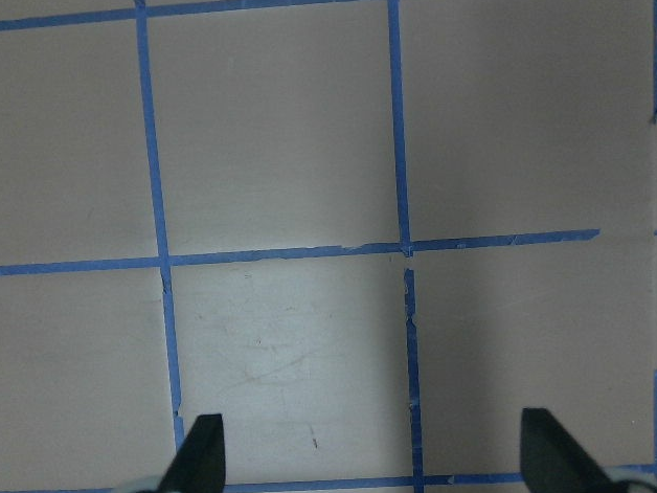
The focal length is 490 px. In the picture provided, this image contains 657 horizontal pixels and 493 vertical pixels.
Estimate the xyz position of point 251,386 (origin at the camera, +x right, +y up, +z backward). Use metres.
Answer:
(-0.078, -0.142, -0.493)

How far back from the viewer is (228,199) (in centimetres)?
47.8

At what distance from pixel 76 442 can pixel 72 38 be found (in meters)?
0.408

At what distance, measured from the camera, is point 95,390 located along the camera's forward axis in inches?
19.68

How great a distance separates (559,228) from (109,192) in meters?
0.442

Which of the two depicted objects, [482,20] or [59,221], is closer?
[482,20]

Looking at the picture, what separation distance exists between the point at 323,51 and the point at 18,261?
1.213ft

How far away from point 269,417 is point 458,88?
374 millimetres

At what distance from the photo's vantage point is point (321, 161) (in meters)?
0.472

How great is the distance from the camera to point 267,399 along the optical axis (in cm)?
49.4

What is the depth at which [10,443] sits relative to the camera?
0.508 metres

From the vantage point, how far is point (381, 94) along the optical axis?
0.464m

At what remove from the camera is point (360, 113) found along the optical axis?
1.530 ft

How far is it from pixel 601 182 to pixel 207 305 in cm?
40.2

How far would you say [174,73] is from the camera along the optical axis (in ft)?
1.541

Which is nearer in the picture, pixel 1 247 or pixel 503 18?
pixel 503 18

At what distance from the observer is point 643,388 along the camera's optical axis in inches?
18.82

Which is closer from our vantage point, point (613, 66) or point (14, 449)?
point (613, 66)

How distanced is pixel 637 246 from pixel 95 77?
55.1cm

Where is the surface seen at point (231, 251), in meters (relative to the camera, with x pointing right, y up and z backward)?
(-0.096, -0.005, -0.483)

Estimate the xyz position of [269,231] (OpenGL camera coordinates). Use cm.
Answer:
(-5.8, 1.4, -47.9)
